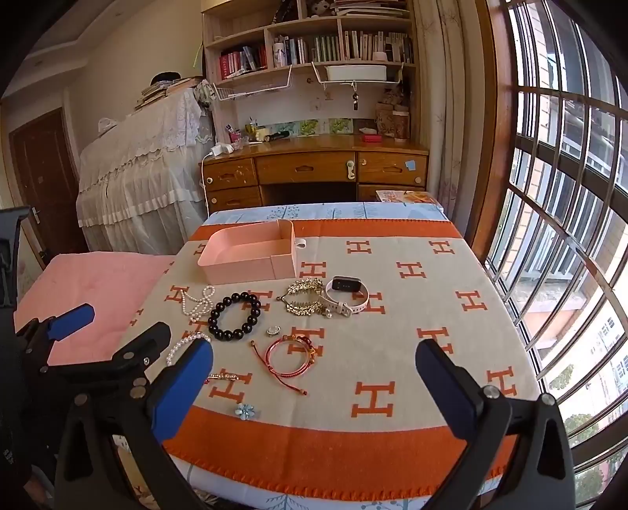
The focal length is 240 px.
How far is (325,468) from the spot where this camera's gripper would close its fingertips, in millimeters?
169

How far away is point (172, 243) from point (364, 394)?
5.033 feet

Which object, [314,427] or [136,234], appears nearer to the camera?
[314,427]

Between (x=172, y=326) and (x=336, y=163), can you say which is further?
(x=336, y=163)

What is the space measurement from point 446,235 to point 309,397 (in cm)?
43.5

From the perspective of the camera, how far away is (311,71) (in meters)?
1.054

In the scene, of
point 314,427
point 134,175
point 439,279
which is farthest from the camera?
point 134,175

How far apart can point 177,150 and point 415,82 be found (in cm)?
137.1

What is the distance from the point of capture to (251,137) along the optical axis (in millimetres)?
1356

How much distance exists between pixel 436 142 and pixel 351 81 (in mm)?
531

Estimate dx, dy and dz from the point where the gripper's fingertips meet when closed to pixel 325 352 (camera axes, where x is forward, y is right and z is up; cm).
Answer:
(16.3, 1.2, -6.8)

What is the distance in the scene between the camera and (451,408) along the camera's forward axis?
0.227 feet

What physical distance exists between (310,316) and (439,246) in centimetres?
30.4

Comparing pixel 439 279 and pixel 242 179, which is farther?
pixel 242 179

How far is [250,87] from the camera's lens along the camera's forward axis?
121.6cm

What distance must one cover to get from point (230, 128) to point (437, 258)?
1.462m

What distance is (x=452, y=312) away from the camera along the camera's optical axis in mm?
315

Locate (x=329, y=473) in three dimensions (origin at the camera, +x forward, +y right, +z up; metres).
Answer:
(0.174, 0.015, -0.201)

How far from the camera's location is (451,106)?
0.720 metres

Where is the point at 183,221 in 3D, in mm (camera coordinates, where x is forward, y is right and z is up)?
(1237, -768, 287)

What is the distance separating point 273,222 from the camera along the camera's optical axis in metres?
0.484

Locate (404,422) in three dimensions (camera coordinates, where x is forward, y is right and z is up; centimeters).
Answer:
(20.8, 9.6, -16.4)

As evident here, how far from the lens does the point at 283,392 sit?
25.3cm

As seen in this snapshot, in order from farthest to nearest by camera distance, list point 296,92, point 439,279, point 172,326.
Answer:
point 296,92 > point 439,279 > point 172,326

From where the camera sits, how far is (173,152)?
1091mm

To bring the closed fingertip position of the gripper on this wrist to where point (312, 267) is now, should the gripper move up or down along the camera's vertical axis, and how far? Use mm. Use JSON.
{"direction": "up", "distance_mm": 41}

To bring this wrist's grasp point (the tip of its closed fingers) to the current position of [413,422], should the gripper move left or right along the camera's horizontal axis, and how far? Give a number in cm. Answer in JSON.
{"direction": "right", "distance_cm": 10.6}
